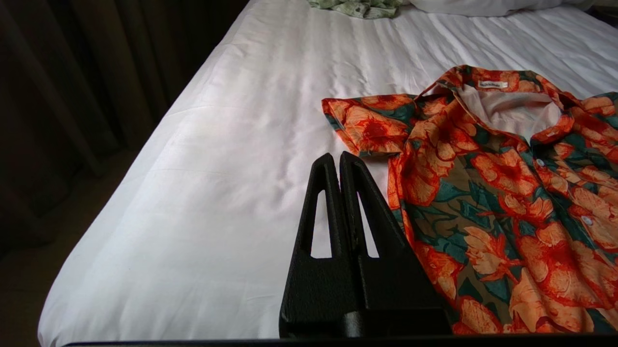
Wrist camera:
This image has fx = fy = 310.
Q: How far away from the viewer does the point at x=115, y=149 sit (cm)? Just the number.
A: 134.8
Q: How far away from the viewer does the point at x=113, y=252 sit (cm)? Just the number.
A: 27.5
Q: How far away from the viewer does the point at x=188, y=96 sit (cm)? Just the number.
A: 49.5
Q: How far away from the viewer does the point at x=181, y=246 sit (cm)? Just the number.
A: 29.1
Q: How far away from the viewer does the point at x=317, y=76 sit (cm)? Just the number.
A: 64.2
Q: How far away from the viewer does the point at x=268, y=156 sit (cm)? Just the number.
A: 41.7
